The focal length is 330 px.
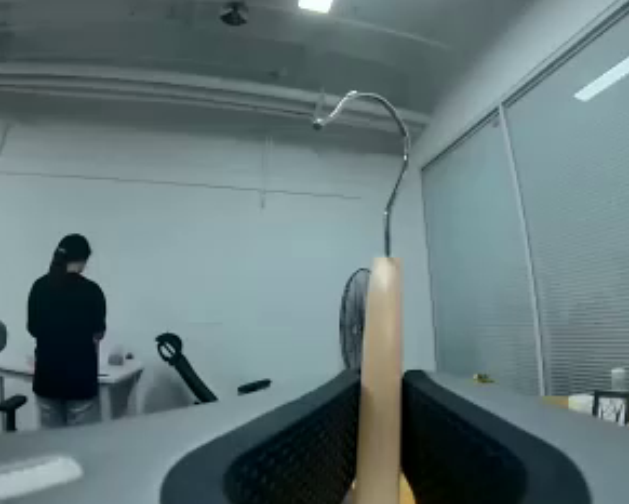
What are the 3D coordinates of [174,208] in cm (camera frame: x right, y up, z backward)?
(-108.1, 31.2, -248.9)

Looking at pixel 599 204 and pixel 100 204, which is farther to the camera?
pixel 100 204

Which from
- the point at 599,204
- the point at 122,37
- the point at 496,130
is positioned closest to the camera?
the point at 599,204

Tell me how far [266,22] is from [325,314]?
2.343m

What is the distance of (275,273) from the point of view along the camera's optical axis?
252.9 centimetres

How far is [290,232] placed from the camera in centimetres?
260.6

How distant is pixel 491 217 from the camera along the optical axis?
1.747m

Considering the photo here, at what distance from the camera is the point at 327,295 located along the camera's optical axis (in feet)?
8.386

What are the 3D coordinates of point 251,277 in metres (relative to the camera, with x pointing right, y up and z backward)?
(-0.469, -0.194, -2.493)

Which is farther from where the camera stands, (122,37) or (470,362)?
(122,37)

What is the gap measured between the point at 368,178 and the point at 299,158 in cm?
62.8

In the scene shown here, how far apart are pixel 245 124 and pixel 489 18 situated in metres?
2.090

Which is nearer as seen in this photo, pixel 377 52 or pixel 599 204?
pixel 599 204

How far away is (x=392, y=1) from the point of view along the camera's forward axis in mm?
2048

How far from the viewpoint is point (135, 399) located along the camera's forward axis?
7.085 feet

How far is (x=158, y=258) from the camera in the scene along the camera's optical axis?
94.80 inches

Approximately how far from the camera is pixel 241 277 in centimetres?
248.1

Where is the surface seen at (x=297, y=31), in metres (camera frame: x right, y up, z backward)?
(-0.208, 1.744, -2.308)

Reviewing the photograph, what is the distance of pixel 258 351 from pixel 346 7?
8.864ft

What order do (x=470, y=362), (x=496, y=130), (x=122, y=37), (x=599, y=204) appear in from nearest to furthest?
(x=599, y=204) < (x=496, y=130) < (x=470, y=362) < (x=122, y=37)

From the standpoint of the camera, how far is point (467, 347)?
77.59 inches

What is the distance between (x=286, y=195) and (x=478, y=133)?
5.099 feet

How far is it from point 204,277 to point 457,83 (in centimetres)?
235.3
